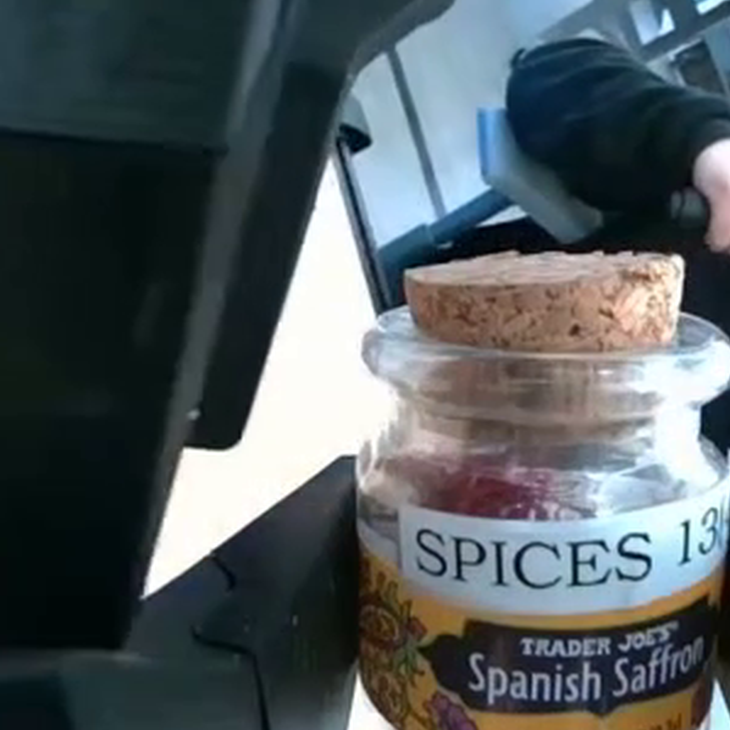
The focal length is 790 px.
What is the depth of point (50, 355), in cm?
4.3
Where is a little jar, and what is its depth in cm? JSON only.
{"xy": [543, 474], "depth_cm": 7.3}
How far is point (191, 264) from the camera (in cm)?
4.1
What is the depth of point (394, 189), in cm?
217.1
